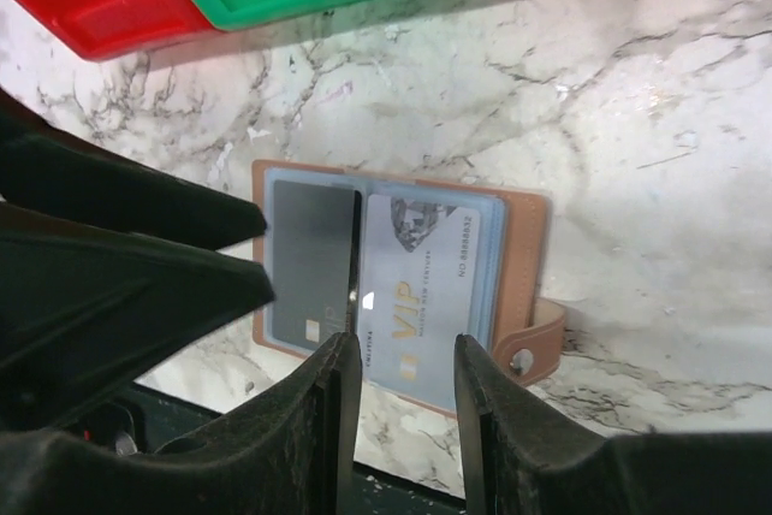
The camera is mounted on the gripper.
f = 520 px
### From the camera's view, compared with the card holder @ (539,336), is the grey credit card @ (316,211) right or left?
Left.

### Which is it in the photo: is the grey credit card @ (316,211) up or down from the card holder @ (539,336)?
Up.

